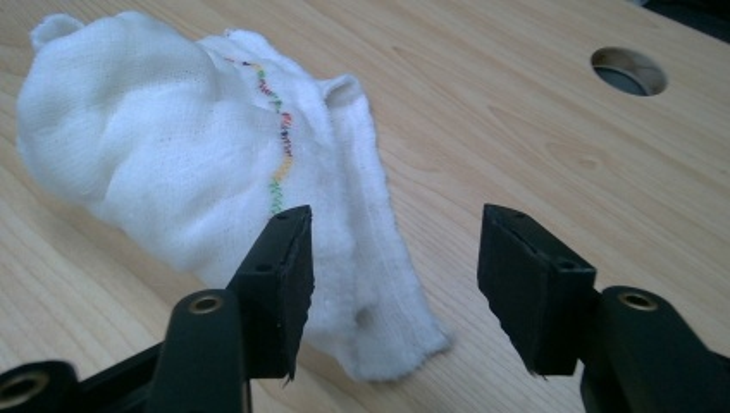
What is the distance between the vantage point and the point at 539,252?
0.07 m

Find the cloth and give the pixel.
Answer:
(190, 164)

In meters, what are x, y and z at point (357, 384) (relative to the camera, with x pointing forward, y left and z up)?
(0.140, 0.003, -0.067)

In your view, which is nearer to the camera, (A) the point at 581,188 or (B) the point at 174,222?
(B) the point at 174,222

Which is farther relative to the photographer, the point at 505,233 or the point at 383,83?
the point at 383,83

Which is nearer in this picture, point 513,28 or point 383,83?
point 383,83

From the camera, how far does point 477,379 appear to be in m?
0.14

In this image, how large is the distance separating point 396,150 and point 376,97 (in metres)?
0.04

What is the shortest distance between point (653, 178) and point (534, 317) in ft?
0.60

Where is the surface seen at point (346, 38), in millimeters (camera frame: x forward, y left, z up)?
(249, 12, 112)

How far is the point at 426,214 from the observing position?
0.18m

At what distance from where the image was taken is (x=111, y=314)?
0.484 ft

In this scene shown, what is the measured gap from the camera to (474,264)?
16.9cm

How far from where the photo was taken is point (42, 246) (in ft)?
0.53

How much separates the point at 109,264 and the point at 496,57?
249 millimetres

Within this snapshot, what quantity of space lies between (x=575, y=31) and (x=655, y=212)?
153 millimetres

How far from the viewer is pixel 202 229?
4.25 inches

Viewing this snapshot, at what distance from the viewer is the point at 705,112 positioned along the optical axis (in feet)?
0.76
